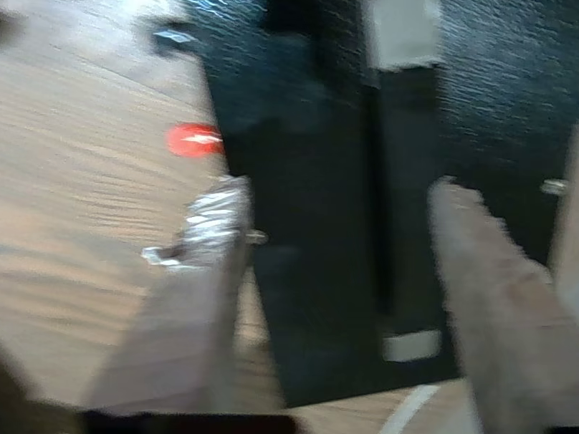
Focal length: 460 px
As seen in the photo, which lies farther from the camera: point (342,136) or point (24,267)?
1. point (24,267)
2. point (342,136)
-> 1
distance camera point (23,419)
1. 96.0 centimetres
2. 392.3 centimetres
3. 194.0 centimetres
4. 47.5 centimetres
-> 4
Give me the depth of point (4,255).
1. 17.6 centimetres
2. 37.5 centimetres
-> 2
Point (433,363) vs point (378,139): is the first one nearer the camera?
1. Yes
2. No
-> 2
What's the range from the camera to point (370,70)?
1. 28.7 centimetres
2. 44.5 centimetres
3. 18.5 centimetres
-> 3
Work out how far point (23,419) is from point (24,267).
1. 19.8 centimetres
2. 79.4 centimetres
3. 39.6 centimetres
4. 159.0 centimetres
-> 1
